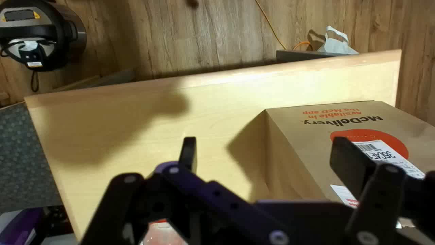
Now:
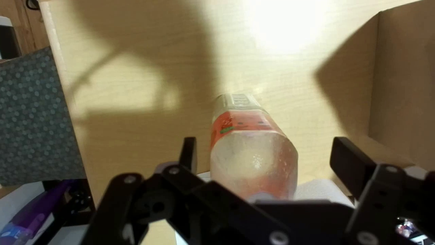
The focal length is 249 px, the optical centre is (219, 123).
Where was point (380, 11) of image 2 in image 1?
[265, 109]
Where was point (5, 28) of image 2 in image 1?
out of view
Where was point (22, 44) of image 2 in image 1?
out of view
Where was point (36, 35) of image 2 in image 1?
[8, 69]
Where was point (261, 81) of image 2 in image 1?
hidden
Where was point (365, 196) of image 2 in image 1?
on the gripper
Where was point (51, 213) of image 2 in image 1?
[33, 229]
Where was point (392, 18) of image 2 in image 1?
[268, 119]
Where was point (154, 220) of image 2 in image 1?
on the gripper
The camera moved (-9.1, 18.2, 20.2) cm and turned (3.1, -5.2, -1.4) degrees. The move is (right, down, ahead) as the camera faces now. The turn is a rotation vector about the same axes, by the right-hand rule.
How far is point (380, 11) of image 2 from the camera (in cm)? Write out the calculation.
Same point in image 1: (265, 109)
Lens distortion: small
With the camera's turn undone = (265, 109) rotated by (-3.1, 5.2, 1.4) degrees = (289, 124)
Disparity in y = 124 - 11 = 113 px
Pixels from centre = 124 - 123 = 1 px
Depth = (focal length · move down - pixels from centre · move ahead) / disparity = (249 · 18.2 - 1 · 20.2) / 113 = (4531.8 - 20.2) / 113 = 4511.6 / 113 = 39.9 cm
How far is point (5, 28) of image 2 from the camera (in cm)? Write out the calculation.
Same point in image 1: out of view, so can't triangulate
Estimated depth ≈ 109.8 cm
